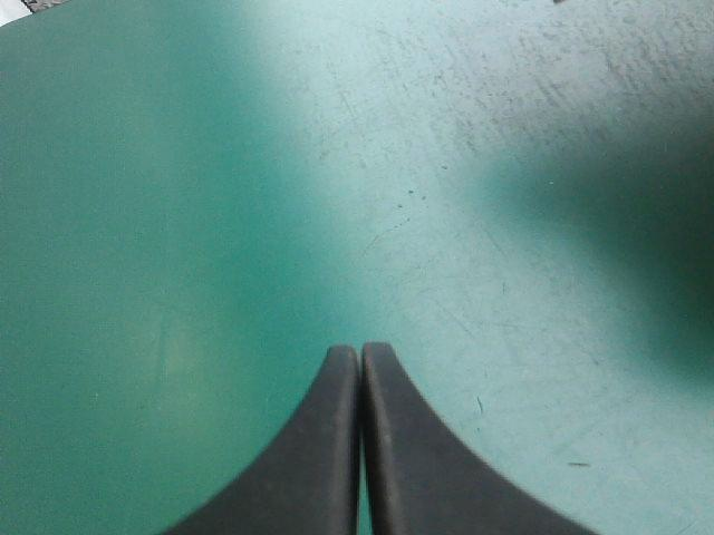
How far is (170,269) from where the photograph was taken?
0.380 meters

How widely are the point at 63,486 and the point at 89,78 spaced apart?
15.05 inches

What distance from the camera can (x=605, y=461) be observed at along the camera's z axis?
0.258 meters

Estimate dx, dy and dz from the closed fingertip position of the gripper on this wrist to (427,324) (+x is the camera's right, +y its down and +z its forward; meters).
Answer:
(0.041, 0.017, 0.195)

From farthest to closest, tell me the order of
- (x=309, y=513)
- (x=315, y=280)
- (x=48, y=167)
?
(x=48, y=167) > (x=315, y=280) > (x=309, y=513)

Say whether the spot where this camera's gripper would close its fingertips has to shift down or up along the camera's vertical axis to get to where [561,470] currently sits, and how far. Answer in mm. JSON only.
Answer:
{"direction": "down", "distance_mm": 76}

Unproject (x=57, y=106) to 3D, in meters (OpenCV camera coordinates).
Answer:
(-0.276, -0.125, 0.521)

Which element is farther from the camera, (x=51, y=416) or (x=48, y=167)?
(x=48, y=167)

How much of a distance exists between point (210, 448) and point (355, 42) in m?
0.348

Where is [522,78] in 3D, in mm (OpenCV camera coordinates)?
(127, -121, 414)

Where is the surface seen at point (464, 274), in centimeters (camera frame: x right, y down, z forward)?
(6.7, 2.1, 32.9)

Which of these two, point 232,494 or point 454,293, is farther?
point 454,293

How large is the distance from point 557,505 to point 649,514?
0.038 m

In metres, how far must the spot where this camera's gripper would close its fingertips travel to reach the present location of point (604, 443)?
0.195

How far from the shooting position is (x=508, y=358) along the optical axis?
0.295 m

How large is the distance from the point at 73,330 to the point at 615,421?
327 millimetres

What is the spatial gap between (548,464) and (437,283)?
11.2cm

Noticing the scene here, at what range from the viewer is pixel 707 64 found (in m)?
0.384

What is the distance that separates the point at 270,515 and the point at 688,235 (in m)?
0.322

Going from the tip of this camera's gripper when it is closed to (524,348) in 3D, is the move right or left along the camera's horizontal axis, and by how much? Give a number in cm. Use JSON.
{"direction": "right", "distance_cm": 9.0}

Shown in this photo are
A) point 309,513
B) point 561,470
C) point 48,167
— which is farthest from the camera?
point 48,167

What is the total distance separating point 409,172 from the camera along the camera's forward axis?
0.384m

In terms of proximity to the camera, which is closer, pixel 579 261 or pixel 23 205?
pixel 579 261

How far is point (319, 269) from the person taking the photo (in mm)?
353

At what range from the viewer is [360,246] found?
0.356 m

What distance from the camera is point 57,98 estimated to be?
52.9cm

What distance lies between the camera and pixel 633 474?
0.253 metres
